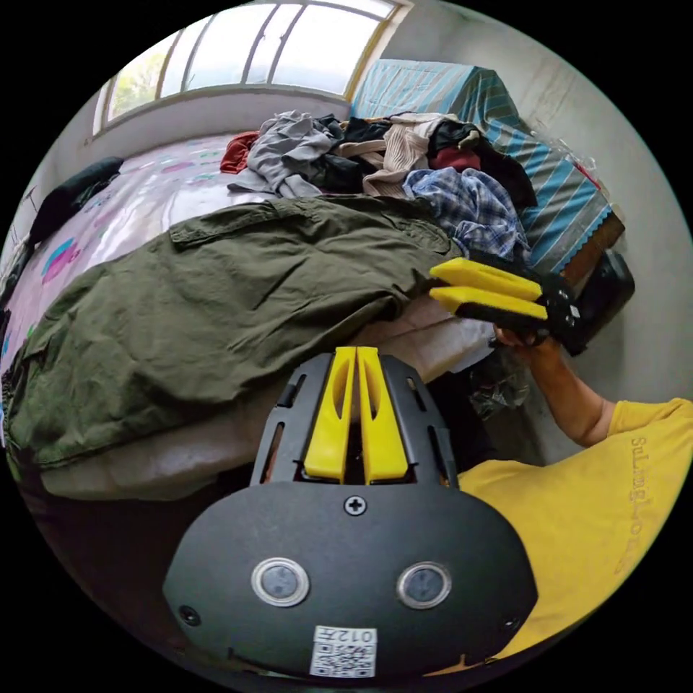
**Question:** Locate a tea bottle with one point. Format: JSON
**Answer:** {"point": null}

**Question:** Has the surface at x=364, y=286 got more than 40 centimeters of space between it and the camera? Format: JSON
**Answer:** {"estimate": false}

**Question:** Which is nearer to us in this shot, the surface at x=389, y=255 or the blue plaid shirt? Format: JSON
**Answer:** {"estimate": "surface at x=389, y=255"}

